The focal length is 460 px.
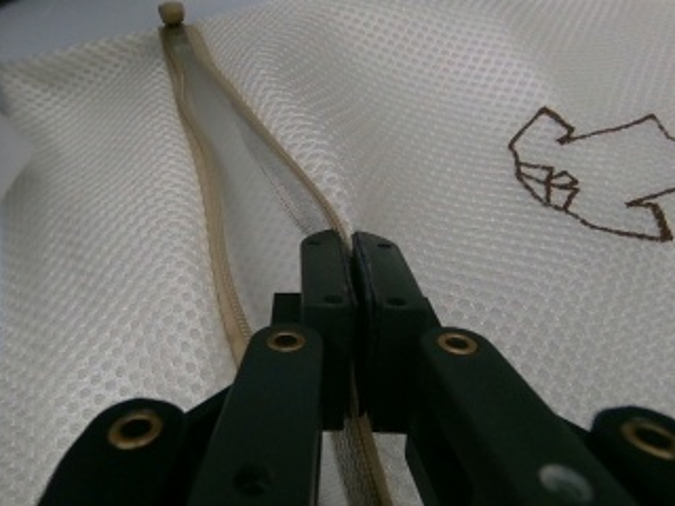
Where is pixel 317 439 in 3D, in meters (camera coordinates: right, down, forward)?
(-0.002, 0.022, 0.054)

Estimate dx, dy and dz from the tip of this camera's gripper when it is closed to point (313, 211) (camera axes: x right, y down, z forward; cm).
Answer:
(-0.8, -1.8, 1.9)

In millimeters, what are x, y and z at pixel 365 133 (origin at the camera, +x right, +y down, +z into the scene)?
(10, -43, 167)

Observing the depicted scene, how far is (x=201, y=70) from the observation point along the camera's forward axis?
0.603 ft

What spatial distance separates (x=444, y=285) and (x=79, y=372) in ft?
0.306

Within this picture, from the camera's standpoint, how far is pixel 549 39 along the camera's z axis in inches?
7.62

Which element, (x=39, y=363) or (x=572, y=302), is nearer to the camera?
(x=39, y=363)

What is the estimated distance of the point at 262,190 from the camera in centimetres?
14.5

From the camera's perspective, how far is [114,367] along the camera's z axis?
0.333 ft

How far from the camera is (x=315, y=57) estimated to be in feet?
0.609

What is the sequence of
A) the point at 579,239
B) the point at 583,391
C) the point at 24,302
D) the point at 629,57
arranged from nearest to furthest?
the point at 583,391 < the point at 24,302 < the point at 579,239 < the point at 629,57

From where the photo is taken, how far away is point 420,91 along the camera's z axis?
178mm

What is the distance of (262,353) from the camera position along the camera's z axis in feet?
0.224

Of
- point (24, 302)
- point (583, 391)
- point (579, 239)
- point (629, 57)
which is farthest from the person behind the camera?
point (629, 57)

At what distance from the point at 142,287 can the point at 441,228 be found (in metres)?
0.090

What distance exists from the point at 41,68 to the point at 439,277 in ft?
0.608

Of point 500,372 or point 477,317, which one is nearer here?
point 500,372

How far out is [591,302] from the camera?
135 millimetres

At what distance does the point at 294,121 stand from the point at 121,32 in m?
0.120

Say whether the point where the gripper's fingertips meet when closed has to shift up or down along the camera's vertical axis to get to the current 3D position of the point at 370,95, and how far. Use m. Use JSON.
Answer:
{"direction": "up", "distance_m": 0.067}

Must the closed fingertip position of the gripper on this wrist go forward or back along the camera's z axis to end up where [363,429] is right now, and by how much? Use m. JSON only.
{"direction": "back", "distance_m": 0.027}

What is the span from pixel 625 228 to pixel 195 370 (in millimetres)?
133

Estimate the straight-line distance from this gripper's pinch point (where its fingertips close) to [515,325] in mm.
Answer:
49

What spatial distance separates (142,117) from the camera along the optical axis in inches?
6.73

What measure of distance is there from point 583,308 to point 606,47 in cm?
12.0

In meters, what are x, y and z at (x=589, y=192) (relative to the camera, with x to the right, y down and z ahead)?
(0.081, -0.020, 0.154)

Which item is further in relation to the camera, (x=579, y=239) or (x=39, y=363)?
(x=579, y=239)
